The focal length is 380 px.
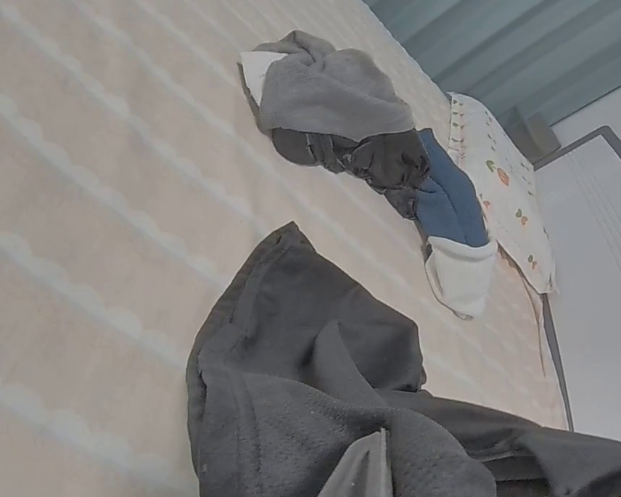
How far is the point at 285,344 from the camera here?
285mm

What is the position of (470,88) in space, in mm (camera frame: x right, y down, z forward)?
(692, -725, 1500)

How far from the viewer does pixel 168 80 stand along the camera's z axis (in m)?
0.37

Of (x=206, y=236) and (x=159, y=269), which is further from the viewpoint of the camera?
(x=206, y=236)

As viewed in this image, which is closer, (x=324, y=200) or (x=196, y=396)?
(x=196, y=396)

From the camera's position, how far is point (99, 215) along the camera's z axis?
0.877ft

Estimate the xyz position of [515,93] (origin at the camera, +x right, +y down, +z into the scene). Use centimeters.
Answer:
(89.8, -71.2, 145.3)

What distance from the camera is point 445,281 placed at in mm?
526

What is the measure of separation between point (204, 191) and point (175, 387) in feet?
0.57

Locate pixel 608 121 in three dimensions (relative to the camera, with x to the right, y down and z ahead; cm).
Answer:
(115.6, -52.1, 114.7)

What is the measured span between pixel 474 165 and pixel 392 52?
0.47 m

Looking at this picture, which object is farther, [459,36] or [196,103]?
[459,36]

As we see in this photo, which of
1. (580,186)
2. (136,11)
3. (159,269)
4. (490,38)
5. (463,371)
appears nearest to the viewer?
(159,269)

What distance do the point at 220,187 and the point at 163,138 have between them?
2.72 inches

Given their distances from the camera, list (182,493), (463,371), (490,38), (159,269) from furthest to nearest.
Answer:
(490,38) → (463,371) → (159,269) → (182,493)

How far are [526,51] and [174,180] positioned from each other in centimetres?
161.0

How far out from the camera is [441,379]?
449 mm

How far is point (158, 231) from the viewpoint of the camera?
29.5cm

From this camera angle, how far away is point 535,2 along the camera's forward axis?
1.15 metres

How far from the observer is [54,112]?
27.0cm

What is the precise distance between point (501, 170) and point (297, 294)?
2.376 ft

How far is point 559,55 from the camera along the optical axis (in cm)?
126.5

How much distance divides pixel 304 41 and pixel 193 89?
220 millimetres
